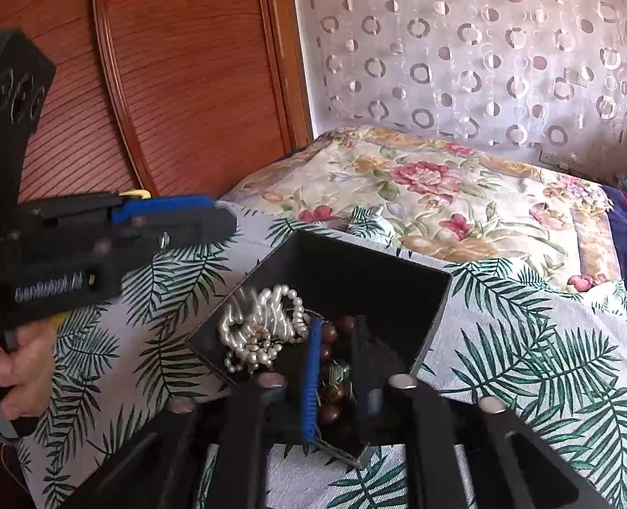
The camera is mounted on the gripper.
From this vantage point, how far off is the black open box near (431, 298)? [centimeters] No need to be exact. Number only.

18

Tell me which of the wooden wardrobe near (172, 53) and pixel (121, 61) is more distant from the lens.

wooden wardrobe near (172, 53)

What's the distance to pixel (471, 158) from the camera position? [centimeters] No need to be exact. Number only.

103

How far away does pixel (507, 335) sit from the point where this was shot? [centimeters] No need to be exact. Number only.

18

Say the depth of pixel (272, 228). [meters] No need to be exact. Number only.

0.34

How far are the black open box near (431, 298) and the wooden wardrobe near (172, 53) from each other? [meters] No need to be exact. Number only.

1.01

